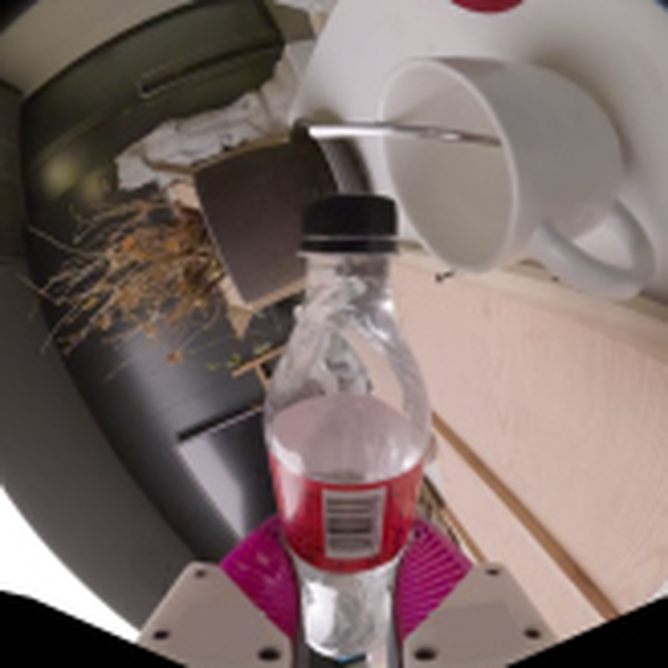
### Estimate depth: the wooden counter located at <564, 433>. Round it. Tell me briefly.
Roughly 22 centimetres from the viewpoint.

### Camera distance of the spot at <527, 152>? Round it. Answer in a sentence.
It's roughly 8 centimetres from the lens.

### How far off is the spot at <425, 299> from the wooden counter located at <564, 433>? Round it. Tell me briefly.
~22 centimetres

### Determine whether the spot at <600, 555> is positioned farther from the camera than the white mug located at <511, 148>. Yes or no?
Yes

### Give me the depth of the spot at <425, 299>. Round it. Answer in a sentence.
I'd say 40 centimetres.

### How far back from the lens is the spot at <217, 217>? Round it. Tell me briefly.
Roughly 40 centimetres from the viewpoint.

### Does the spot at <164, 384> fall at a range of less than 400 centimetres from the camera? Yes or no?
Yes

